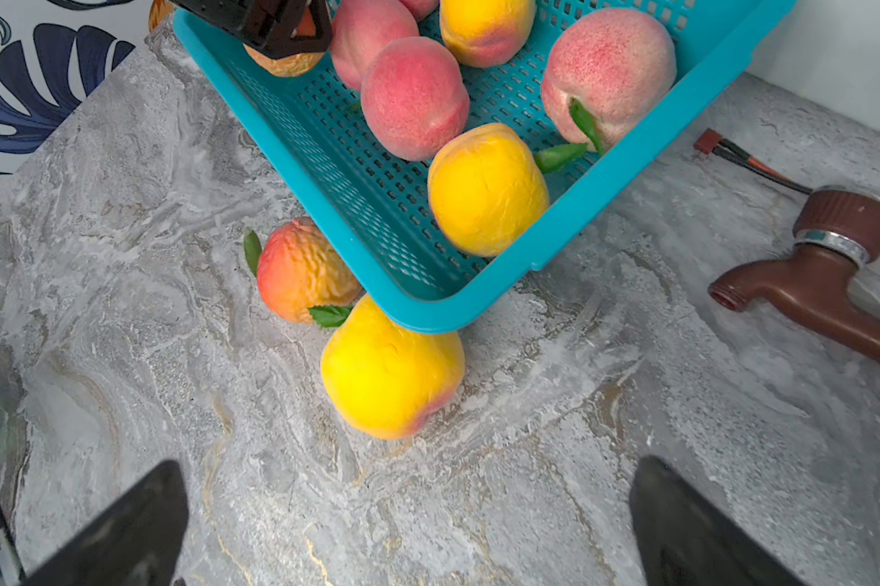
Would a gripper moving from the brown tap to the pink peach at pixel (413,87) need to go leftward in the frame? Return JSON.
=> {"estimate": "yes"}
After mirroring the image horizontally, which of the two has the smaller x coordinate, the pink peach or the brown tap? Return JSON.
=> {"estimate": "the brown tap"}
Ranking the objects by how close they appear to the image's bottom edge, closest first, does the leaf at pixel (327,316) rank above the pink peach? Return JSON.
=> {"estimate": "yes"}
